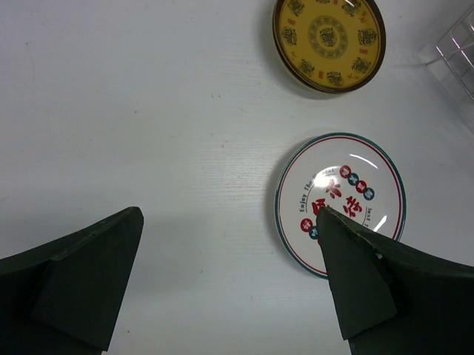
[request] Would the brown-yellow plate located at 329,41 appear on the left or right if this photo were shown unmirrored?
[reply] right
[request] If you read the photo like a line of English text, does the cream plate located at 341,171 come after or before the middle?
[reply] after
